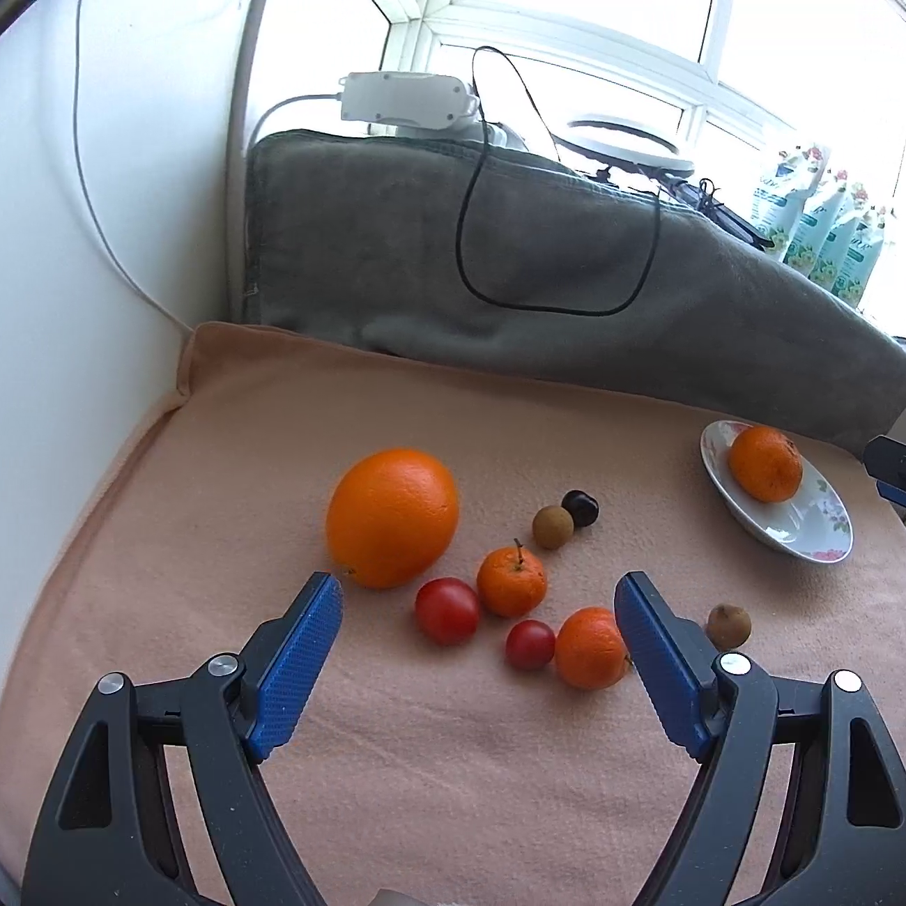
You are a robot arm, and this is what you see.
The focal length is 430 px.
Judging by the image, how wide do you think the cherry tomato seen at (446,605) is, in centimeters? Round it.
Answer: That'd be about 3 centimeters.
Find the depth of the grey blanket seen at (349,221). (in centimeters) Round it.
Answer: 29 centimeters from the camera.
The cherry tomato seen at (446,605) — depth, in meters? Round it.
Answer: It's about 0.19 meters away.
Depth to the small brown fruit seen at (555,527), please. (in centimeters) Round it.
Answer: The camera is 25 centimeters from the small brown fruit seen at (555,527).
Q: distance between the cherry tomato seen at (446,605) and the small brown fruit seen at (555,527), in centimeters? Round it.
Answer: The distance is about 9 centimeters.
